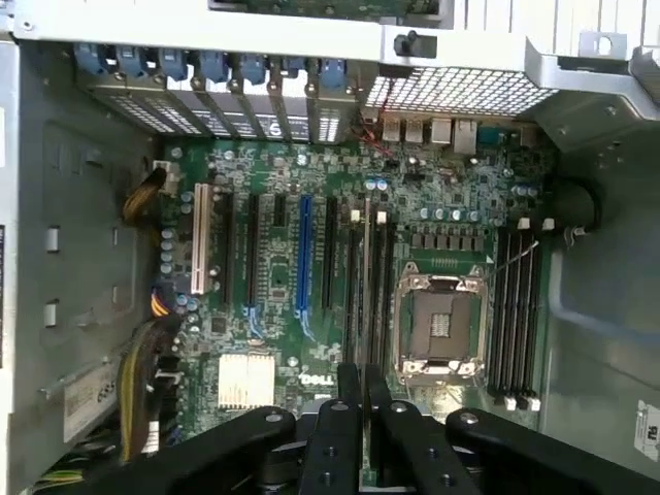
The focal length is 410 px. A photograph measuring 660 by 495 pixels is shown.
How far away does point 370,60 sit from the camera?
0.589 feet

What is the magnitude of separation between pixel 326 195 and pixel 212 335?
5.80 inches

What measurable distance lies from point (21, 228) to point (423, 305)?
0.890 ft

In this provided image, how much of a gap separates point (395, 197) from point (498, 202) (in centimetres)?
8.7

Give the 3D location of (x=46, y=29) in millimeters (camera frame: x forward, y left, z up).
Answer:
(171, 120, 95)

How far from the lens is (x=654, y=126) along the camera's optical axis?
8.26 inches

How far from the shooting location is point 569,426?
30.6 centimetres

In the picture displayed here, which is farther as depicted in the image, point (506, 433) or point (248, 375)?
point (248, 375)

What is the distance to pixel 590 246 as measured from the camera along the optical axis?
0.30 m

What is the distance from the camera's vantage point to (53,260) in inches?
8.07

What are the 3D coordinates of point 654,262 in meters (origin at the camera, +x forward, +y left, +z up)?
(0.237, -0.192, -0.006)

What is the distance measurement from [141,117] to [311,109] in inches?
4.66

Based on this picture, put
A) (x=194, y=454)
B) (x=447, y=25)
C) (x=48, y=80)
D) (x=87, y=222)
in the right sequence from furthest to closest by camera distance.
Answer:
(x=447, y=25), (x=87, y=222), (x=48, y=80), (x=194, y=454)

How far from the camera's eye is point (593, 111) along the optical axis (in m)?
0.23

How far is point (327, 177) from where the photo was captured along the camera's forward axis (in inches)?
12.99

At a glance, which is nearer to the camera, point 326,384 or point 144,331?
point 144,331

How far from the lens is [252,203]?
320 mm

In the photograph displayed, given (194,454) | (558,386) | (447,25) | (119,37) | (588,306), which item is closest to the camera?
(194,454)

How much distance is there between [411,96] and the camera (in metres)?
0.26

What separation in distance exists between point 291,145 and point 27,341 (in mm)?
219

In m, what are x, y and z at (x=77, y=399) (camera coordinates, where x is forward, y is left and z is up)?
(0.236, 0.148, -0.087)

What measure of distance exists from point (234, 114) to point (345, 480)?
0.771ft

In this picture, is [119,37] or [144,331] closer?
[119,37]
